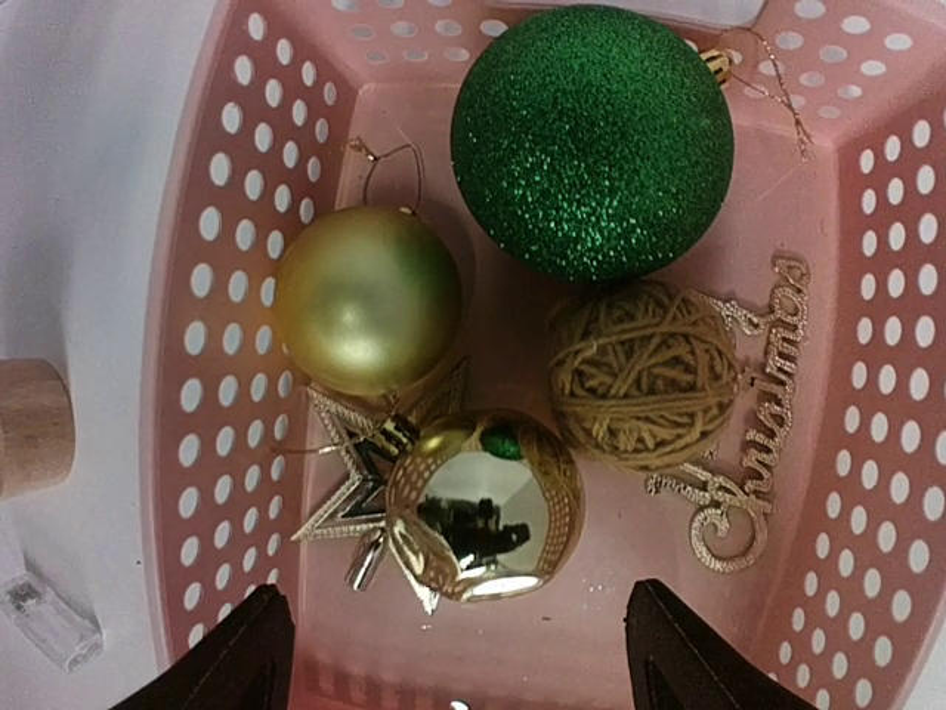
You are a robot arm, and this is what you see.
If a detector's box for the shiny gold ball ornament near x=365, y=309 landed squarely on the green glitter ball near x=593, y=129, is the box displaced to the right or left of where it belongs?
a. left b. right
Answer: b.
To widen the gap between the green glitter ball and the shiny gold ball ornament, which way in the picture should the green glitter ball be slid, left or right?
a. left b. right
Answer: b.
